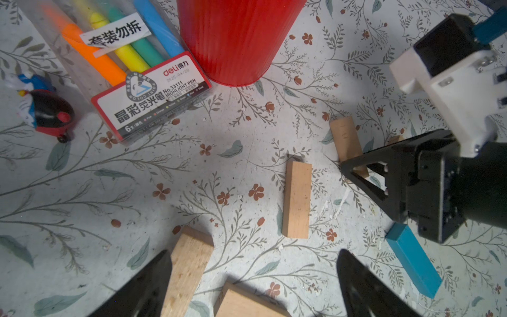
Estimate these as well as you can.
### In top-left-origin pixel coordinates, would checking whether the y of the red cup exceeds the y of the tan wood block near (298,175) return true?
no

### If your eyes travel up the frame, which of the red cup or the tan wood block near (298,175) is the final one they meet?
the red cup

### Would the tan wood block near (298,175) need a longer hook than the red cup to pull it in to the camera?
yes

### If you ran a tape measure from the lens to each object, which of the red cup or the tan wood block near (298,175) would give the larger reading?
the tan wood block

